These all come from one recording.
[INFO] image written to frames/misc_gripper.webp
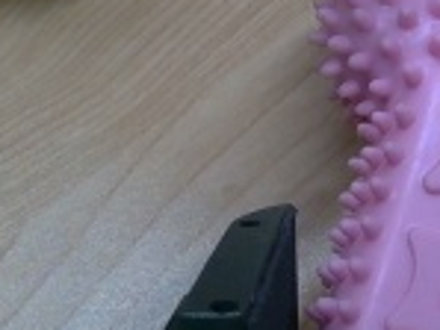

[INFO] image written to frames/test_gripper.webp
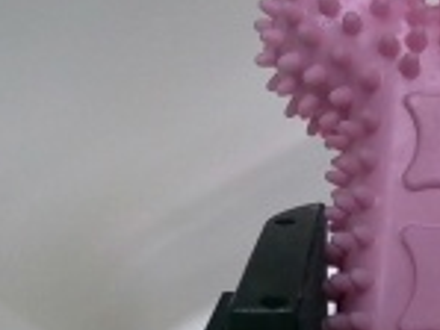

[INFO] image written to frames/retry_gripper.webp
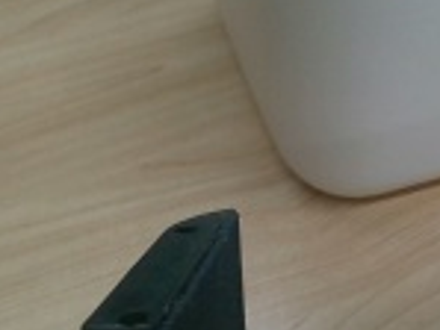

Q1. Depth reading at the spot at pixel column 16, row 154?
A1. 30.0 centimeters

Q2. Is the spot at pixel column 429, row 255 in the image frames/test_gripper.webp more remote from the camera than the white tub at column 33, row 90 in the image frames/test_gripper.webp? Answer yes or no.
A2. No

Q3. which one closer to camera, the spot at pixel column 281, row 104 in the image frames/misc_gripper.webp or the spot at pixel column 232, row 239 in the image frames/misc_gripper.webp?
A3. The spot at pixel column 232, row 239 in the image frames/misc_gripper.webp

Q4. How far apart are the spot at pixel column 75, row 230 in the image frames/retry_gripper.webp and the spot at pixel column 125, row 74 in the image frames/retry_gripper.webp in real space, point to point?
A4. 9.0 centimeters

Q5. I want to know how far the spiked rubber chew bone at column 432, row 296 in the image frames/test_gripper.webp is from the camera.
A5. 7.9 centimeters

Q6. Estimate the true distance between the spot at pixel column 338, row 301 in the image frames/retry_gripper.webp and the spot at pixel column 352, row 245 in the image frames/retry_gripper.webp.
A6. 2.5 centimeters

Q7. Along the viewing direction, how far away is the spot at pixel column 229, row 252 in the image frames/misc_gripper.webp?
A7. 8.3 centimeters

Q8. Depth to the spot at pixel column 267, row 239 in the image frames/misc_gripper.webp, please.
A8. 8.5 centimeters

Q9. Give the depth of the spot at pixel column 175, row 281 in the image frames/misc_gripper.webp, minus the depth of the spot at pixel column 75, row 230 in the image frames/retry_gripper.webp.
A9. -14.6 centimeters

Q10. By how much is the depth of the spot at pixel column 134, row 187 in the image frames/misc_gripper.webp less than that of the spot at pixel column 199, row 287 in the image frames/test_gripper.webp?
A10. 11.7 centimeters

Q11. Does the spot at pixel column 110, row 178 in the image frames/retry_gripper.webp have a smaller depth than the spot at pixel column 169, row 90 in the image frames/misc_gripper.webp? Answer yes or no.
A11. No

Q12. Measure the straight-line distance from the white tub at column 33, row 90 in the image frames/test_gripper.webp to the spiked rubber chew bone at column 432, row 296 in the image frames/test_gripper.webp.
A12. 14.0 centimeters

